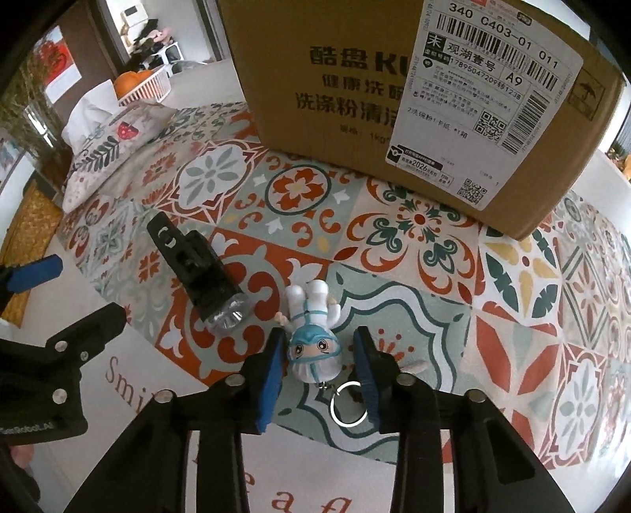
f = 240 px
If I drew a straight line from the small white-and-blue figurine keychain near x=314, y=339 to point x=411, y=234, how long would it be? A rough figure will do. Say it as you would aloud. nine centimetres
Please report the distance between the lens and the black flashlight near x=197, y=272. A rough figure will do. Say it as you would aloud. twelve centimetres
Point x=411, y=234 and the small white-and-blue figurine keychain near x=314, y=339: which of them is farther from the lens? point x=411, y=234
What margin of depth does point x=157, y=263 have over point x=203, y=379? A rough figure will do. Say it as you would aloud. four centimetres
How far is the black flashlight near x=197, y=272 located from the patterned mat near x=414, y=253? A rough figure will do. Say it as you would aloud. thirteen centimetres
